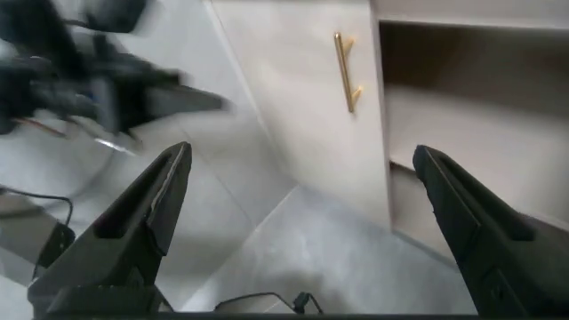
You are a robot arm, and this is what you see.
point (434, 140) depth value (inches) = 24
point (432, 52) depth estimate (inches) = 31
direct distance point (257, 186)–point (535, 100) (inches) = 30
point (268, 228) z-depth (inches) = 42
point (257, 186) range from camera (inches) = 40
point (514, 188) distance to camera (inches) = 19
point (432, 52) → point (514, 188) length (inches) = 18
